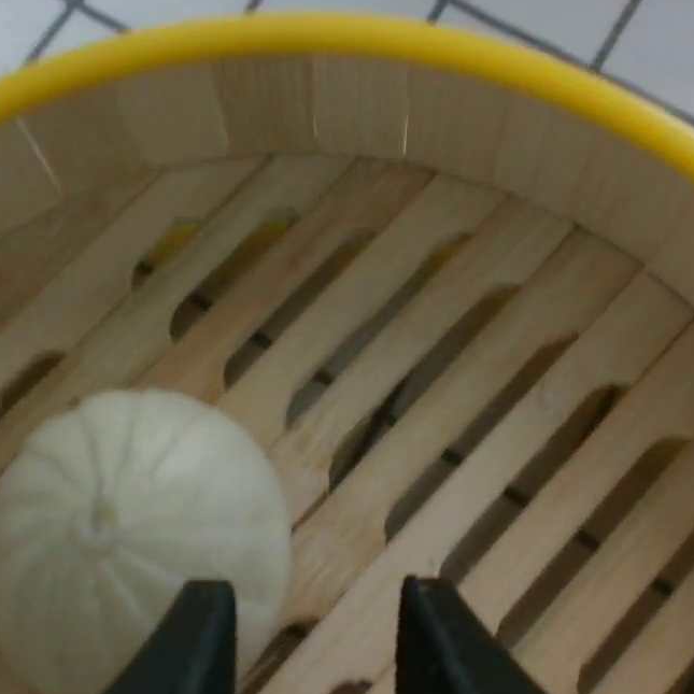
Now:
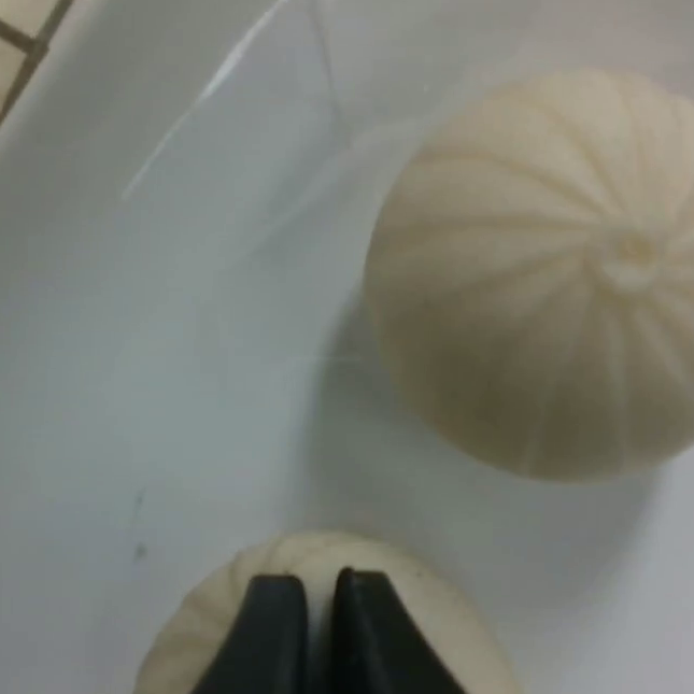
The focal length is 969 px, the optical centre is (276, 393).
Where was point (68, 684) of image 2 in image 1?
out of view
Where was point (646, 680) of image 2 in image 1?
out of view
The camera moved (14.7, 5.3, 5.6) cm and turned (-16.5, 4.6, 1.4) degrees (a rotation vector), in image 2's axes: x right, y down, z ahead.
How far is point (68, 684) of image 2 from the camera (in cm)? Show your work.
In image 1: out of view, so can't triangulate
Depth by eye ≈ 14.6 cm
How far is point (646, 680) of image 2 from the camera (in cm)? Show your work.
In image 1: out of view, so can't triangulate
Depth by eye ≈ 14.7 cm
